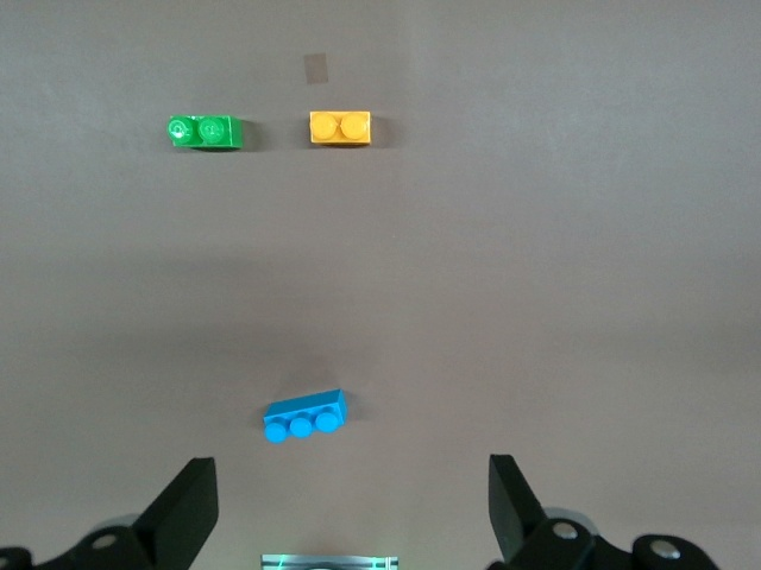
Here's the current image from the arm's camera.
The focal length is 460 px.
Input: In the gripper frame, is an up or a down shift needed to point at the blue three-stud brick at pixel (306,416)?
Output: Move down.
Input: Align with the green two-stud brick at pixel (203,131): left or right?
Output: The answer is left.
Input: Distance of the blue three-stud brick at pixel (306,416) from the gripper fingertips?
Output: Distance is 42.1 centimeters.
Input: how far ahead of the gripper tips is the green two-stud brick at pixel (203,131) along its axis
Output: The green two-stud brick at pixel (203,131): 32.7 centimeters.
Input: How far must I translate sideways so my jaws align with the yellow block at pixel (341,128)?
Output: Roughly 3.4 centimeters left.
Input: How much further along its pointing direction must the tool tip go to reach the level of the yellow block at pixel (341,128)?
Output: Roughly 32.7 centimeters.
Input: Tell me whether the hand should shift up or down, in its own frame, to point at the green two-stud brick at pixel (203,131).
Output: The gripper should go up.
